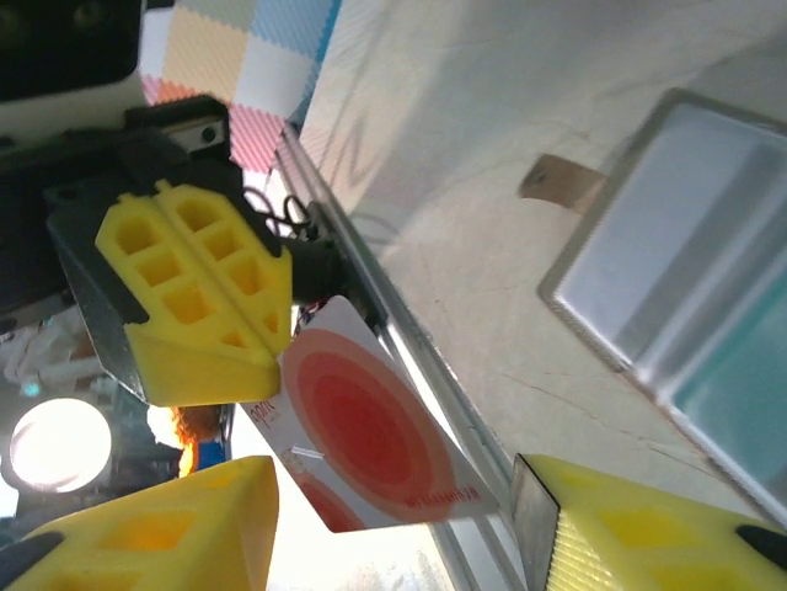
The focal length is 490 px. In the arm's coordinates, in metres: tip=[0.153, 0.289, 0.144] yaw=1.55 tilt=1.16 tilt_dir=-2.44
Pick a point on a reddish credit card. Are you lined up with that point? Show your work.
Reddish credit card: pixel (357, 437)
Going straight down, the gripper lands at: (453, 476)
Error right in the picture: about -0.025 m
Error up in the picture: about 0.008 m
Picture right, in the arm's axes = (cos(yaw), sin(yaw)) = (cos(1.55), sin(1.55)) = (0.021, 1.000)
Picture up, in the arm's axes = (-sin(yaw), cos(yaw)) = (-1.000, 0.021)
Move = error right * picture right + error up * picture up = -0.025 * (0.021, 1.000) + 0.008 * (-1.000, 0.021) = (-0.009, -0.025) m
Target = tip + move = (0.153, 0.289) + (-0.009, -0.025) = (0.144, 0.264) m
Distance to move = sqrt((-0.009)^2 + (-0.025)^2) = 0.027 m
Lined up (within 0.02 m)? 0.027 >= 0.02, so no
